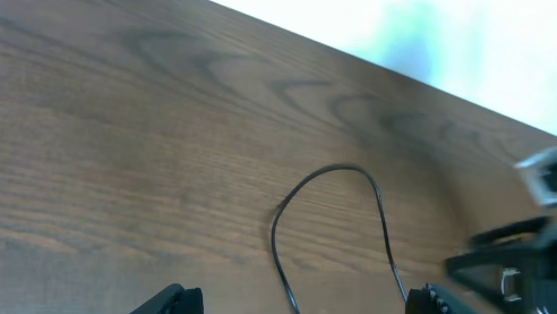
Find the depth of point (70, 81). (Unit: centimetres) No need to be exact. 43
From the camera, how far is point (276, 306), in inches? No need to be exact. 18
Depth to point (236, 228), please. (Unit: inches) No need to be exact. 18
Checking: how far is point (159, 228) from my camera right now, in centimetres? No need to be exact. 42
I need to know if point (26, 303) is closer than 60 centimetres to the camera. Yes.
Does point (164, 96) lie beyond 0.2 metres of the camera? Yes.
